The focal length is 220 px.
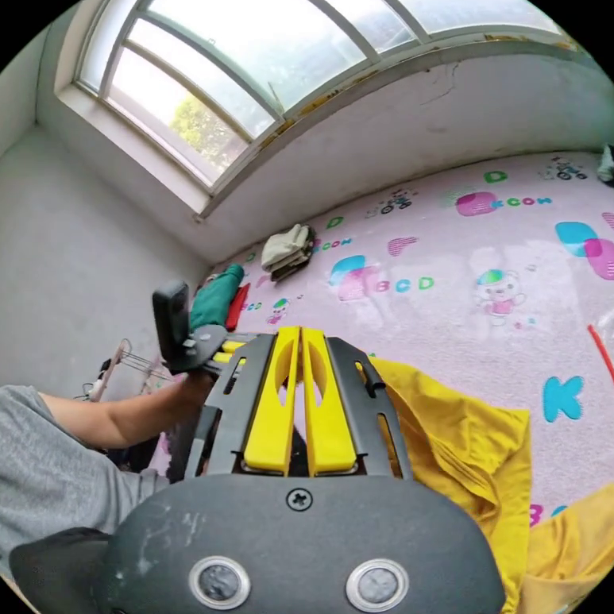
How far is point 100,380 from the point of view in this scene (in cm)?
107.2

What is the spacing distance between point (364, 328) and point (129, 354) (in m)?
2.185

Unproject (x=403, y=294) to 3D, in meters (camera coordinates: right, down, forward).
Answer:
(0.290, -0.041, 0.642)

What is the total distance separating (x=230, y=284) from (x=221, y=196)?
728mm

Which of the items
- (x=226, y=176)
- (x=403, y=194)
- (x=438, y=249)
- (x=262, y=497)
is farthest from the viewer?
(x=226, y=176)

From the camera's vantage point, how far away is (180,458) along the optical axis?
1.705 feet

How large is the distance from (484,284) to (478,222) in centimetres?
27.3

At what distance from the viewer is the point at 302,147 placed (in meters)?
1.022

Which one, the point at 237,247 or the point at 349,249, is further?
the point at 237,247

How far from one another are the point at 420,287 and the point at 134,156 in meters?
2.145

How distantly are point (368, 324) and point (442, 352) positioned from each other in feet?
0.789

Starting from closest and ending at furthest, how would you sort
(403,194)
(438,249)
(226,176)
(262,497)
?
1. (262,497)
2. (438,249)
3. (403,194)
4. (226,176)

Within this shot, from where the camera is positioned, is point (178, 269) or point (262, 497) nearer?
point (262, 497)

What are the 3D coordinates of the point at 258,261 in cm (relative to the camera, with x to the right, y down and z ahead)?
(-34.5, -32.9, 157.2)

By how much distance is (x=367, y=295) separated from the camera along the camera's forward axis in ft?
2.398

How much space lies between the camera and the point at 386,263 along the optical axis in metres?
0.763

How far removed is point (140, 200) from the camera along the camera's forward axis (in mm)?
1673

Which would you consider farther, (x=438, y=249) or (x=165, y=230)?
(x=165, y=230)

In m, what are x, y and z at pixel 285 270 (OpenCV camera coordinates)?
(-0.108, -0.188, 1.132)

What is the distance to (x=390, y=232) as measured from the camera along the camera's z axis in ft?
2.796

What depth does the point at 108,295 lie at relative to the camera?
158.4cm

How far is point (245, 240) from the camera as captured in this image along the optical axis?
1844 mm

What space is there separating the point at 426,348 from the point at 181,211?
2.085 meters
